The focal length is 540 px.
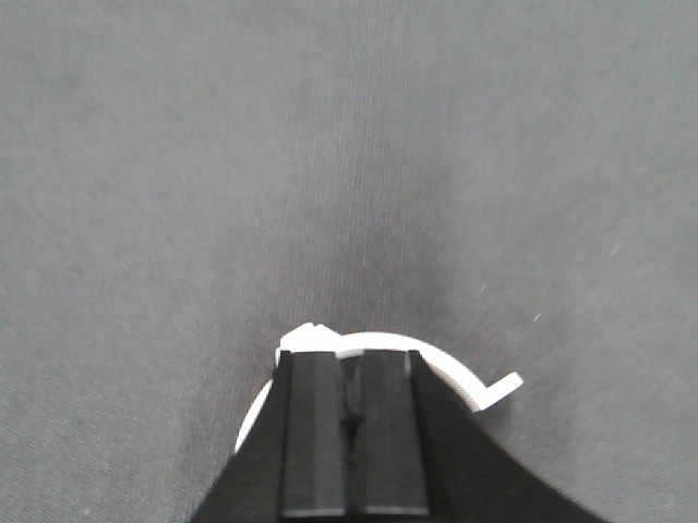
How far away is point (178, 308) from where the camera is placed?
278 millimetres

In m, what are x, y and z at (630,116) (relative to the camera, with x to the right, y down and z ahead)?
(0.156, -0.071, 0.301)

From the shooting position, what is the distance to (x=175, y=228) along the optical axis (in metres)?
0.293

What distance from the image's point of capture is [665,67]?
1.019 ft

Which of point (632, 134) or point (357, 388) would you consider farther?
point (632, 134)

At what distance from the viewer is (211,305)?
0.909 ft

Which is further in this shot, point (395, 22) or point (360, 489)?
point (395, 22)

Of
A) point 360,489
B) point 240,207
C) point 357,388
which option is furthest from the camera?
point 240,207

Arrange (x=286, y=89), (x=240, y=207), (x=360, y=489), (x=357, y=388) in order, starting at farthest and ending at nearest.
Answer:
(x=286, y=89) → (x=240, y=207) → (x=357, y=388) → (x=360, y=489)

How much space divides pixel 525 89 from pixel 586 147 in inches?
1.88

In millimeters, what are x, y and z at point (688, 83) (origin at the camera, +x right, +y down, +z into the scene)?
(192, -91, 306)

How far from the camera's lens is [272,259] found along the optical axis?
283 mm

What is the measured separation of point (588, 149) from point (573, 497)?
0.574 ft

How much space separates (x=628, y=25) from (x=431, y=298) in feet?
0.676

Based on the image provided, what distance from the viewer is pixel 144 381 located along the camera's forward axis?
0.872ft

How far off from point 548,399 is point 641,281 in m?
0.077

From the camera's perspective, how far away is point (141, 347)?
0.891 feet

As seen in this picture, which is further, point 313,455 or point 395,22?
point 395,22

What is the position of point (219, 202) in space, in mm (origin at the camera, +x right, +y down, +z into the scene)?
(-70, -23, 297)

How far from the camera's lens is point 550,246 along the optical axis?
0.911 feet

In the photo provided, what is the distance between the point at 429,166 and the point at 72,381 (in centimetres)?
21.3

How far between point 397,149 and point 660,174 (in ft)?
0.457

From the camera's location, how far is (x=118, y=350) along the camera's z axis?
0.892 ft
